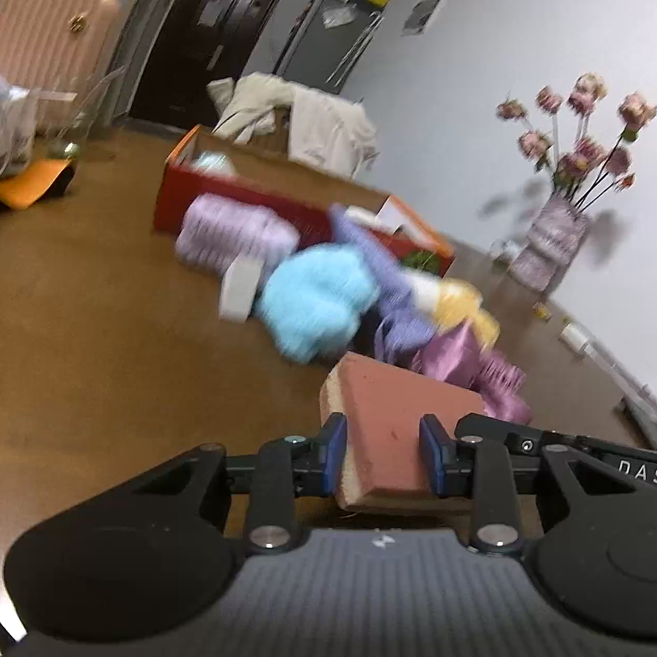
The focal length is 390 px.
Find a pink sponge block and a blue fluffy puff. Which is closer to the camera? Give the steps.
Pink sponge block: at (382, 401), depth: about 17.3 cm
Blue fluffy puff: at (315, 297), depth: about 26.7 cm
Compare the depths: 17.3 < 26.7
Closer: pink sponge block
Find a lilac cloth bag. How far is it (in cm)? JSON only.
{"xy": [223, 229], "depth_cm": 28.1}
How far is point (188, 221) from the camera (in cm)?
27.8
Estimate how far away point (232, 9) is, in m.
3.06
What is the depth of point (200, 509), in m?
0.06
